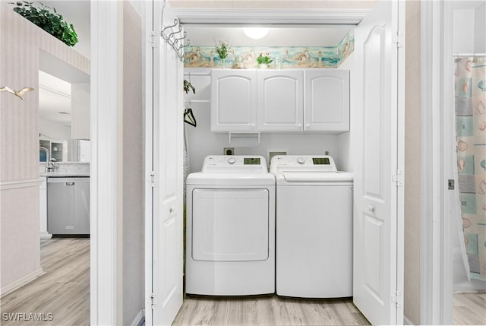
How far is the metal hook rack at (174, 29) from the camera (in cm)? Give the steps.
Opposite edges: (163, 0), (183, 62)
True size: about 42.6 cm
Apparent size = sqrt((183 - 163)^2 + (62 - 0)^2) = 65 px
Focal length: about 270 px
Depth = focal length * true size / apparent size = 270 * 42.6 / 65 = 177.0 cm
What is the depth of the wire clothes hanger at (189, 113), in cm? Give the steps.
Opposite edges: (186, 102), (195, 127)
True size: about 26.9 cm
Apparent size = sqrt((195 - 186)^2 + (127 - 102)^2) = 27 px
Depth = focal length * true size / apparent size = 270 * 26.9 / 27 = 269.0 cm
